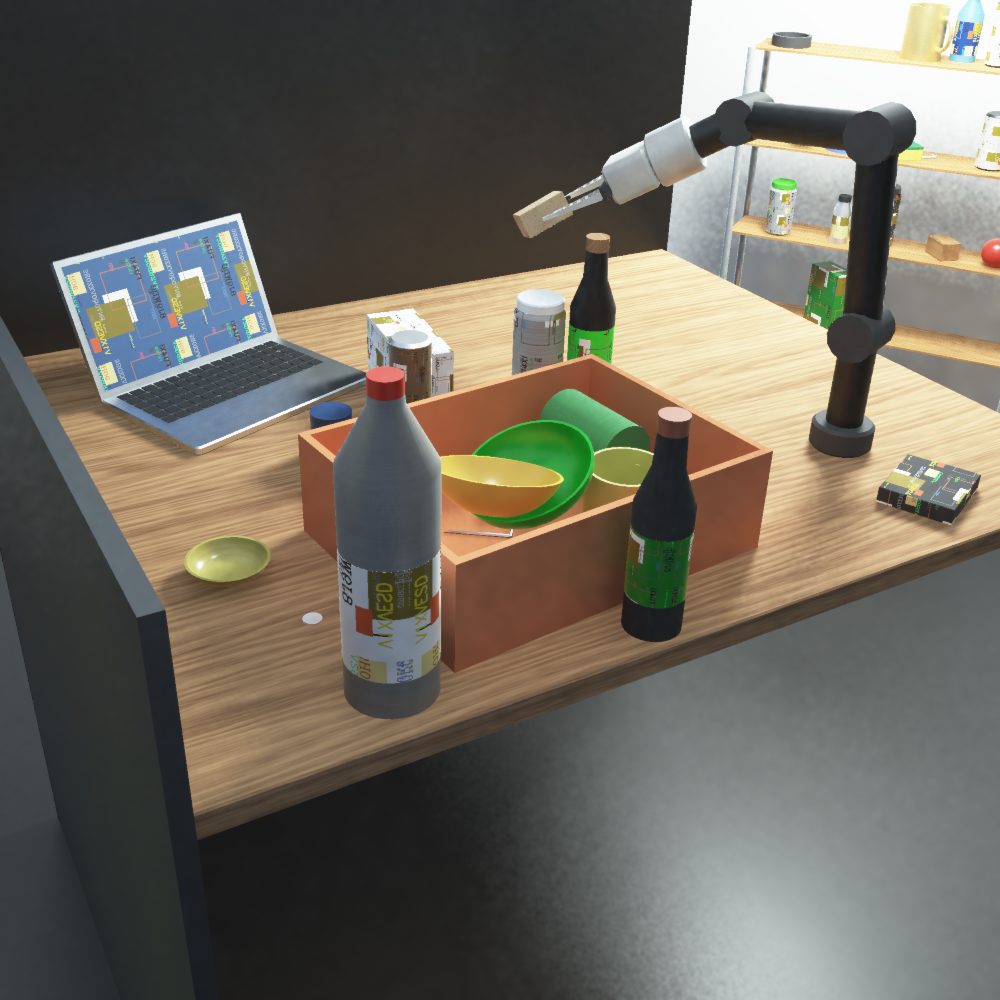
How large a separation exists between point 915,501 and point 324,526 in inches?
26.59

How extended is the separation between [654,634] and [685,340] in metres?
0.776

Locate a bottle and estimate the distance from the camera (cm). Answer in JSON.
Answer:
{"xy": [593, 305], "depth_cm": 152.3}

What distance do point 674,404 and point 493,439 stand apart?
0.224 metres

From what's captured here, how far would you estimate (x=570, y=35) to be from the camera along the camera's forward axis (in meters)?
1.903

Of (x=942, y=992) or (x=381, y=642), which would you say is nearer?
(x=381, y=642)

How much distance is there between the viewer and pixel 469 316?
74.03 inches

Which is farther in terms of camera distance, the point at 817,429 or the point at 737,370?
the point at 737,370

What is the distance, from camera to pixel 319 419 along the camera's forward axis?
1421 millimetres

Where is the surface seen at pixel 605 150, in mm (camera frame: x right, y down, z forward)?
(180, -597, 2036)

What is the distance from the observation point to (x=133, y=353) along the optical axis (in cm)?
158.8

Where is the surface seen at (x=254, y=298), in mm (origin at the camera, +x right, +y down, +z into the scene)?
(-355, -292, 1726)

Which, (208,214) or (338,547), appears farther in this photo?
(208,214)

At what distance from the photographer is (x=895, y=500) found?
1391mm

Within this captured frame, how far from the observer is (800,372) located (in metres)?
1.727

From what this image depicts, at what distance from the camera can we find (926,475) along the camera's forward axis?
142.4 cm

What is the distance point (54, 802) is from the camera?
2144 millimetres

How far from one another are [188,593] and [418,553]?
13.55 inches

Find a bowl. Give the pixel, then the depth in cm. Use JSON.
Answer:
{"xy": [493, 494], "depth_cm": 112.7}
